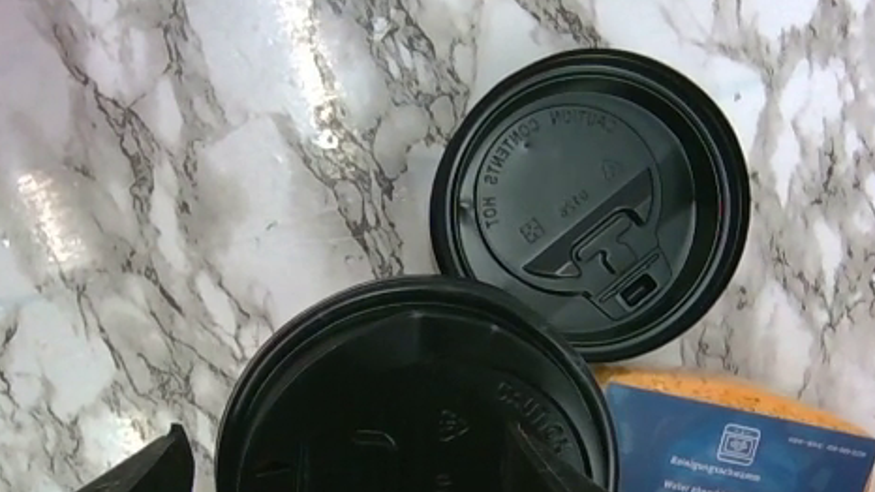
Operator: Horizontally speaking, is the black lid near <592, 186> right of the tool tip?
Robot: yes
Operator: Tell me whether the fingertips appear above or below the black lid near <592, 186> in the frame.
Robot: below
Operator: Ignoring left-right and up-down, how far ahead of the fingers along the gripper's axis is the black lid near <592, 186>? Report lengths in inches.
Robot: 4.2 inches
